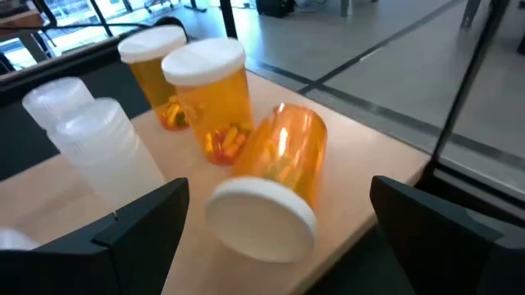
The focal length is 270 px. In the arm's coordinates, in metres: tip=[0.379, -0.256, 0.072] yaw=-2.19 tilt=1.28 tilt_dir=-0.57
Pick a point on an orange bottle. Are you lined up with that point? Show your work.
Orange bottle: at (259, 212)
Where the gripper would land if it went straight down: (285, 191)
Gap right in the image ≈ -0.010 m
Gap up in the image ≈ -0.011 m
Image right, in the arm's axes = (cos(yaw), sin(yaw)) = (cos(-2.19), sin(-2.19)) = (-0.580, -0.814)
Image up, in the arm's axes = (-sin(yaw), cos(yaw)) = (0.814, -0.580)
Move = gap right × image right + gap up × image up = -0.010 × (-0.580, -0.814) + (-0.011) × (0.814, -0.580) = (-0.003, 0.015) m
New position = tip + move = (0.379, -0.256) + (-0.003, 0.015) = (0.376, -0.241) m
Distance to move = √((-0.003)² + 0.015²) = 0.015 m
Lined up (within 0.02 m)? 0.015 < 0.02, so yes
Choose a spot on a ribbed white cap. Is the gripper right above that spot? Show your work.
Ribbed white cap: at (62, 94)
Where the gripper would land if it went straight down: (285, 191)
Gap right in the image ≈ -0.118 m
Gap up in the image ≈ 0.058 m
Image right, in the arm's axes = (cos(yaw), sin(yaw)) = (cos(-2.19), sin(-2.19)) = (-0.580, -0.814)
Image up, in the arm's axes = (-sin(yaw), cos(yaw)) = (0.814, -0.580)
Move = gap right × image right + gap up × image up = -0.118 × (-0.580, -0.814) + 0.058 × (0.814, -0.580) = (0.116, 0.062) m
New position = tip + move = (0.379, -0.256) + (0.116, 0.062) = (0.495, -0.194) m
Distance to move = √(0.116² + 0.062²) = 0.132 m
Lined up (within 0.02 m)? 0.132 ≥ 0.02, so no
